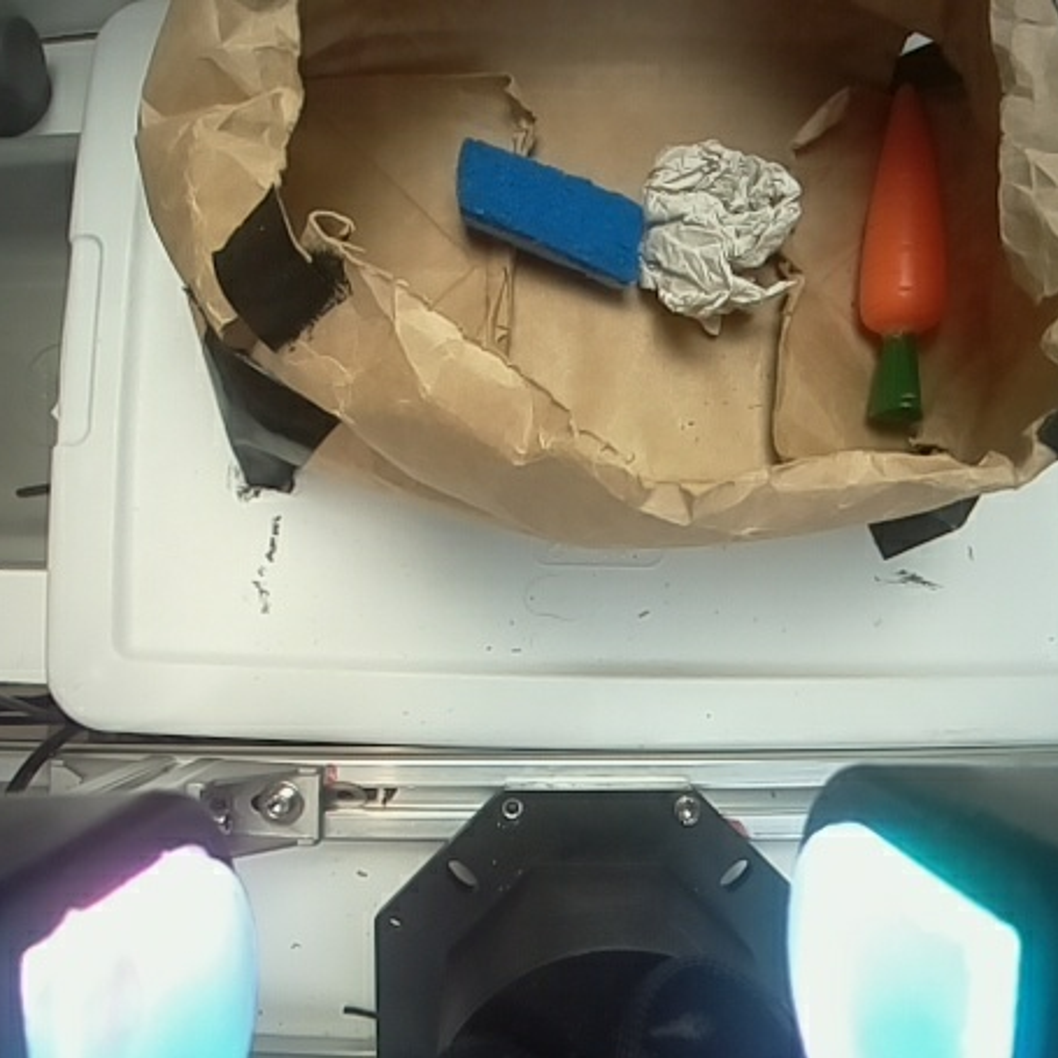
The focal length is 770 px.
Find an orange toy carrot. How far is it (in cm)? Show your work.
Location: (905, 231)
Edge pixels: (861, 259), (947, 259)
Apparent size = 947 - 861 = 86 px
True size ≈ 3.0 cm
Depth = focal length · true size / apparent size = 770 · 3.0 / 86 = 26.9 cm
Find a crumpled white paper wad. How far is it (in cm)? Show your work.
Location: (724, 226)
Edge pixels: (694, 317), (734, 150)
Apparent size = √((734 - 694)² + (317 - 150)²) = 172 px
True size ≈ 6.0 cm
Depth = focal length · true size / apparent size = 770 · 6.0 / 172 = 26.9 cm
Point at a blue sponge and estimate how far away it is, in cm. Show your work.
Location: (552, 212)
Edge pixels: (457, 174), (641, 253)
Apparent size = √((641 - 457)² + (253 - 174)²) = 200 px
True size ≈ 7.0 cm
Depth = focal length · true size / apparent size = 770 · 7.0 / 200 = 26.9 cm
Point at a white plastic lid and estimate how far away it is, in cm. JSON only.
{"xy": [598, 626], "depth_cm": 28.1}
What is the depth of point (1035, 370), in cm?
21.9
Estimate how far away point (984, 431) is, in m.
0.247
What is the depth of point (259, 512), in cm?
28.7
